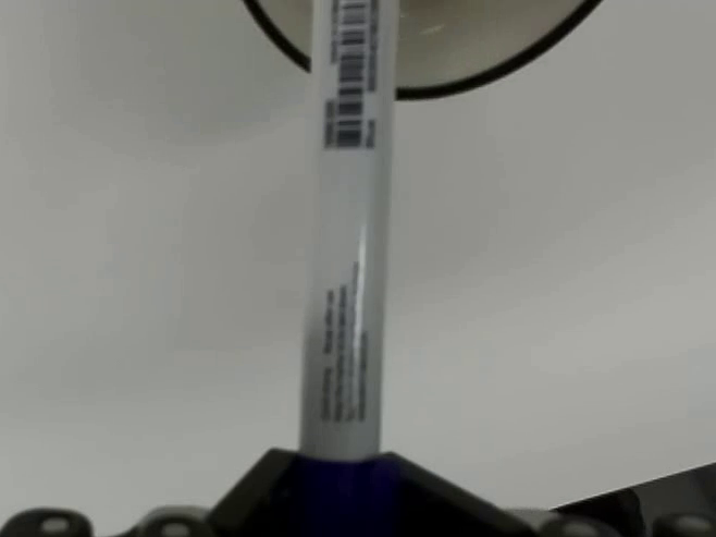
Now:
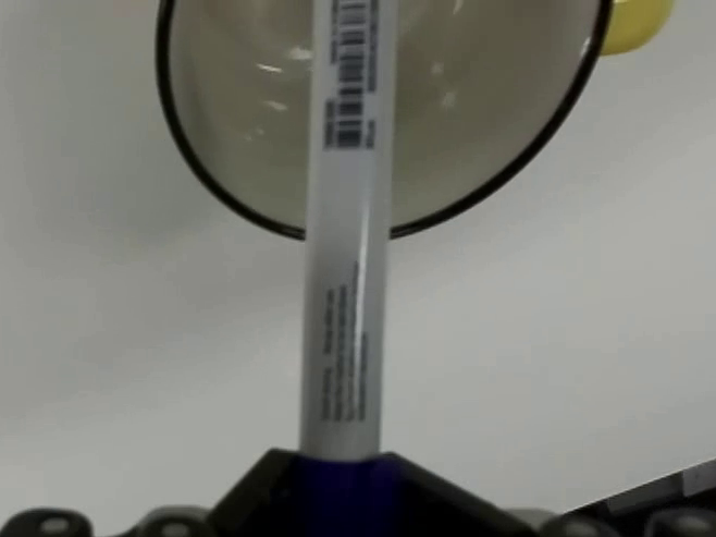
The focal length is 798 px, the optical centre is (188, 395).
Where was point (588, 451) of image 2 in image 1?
[626, 428]
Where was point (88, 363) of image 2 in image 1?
[124, 274]
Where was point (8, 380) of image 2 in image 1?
[44, 285]
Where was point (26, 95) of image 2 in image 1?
out of view
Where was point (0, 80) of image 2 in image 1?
out of view
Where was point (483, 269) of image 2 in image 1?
[532, 210]
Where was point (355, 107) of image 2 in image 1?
moved
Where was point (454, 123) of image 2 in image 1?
out of view
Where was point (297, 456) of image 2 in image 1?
on the gripper
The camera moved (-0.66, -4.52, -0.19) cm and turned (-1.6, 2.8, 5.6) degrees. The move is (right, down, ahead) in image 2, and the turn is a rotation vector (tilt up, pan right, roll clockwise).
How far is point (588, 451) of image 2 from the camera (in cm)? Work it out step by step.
In image 1: (626, 428)
Lens distortion: small
Without the rotation = (626, 428) rotated by (1.6, -2.8, -5.6) degrees = (577, 365)
Shift in y = 365 - 451 = -86 px
Pixels from centre = 365 - 395 = -30 px
Depth = (focal length × move down - pixels from centre × move ahead) / shift = (798 × (-4.52) - (-30) × (-0.19)) / (-86) = (-3606.96 - 5.7) / (-86) = -3612.66 / (-86) = 42.0 cm
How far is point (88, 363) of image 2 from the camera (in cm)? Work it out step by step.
In image 1: (124, 274)
Lens distortion: small
Without the rotation = (124, 274) rotated by (1.6, -2.8, -5.6) degrees = (71, 259)
Shift in y = 259 - 363 = -104 px
Pixels from centre = 259 - 395 = -136 px
Depth = (focal length × move down - pixels from centre × move ahead) / shift = (798 × (-4.52) - (-136) × (-0.19)) / (-104) = (-3606.96 - 25.84) / (-104) = -3632.8 / (-104) = 34.9 cm
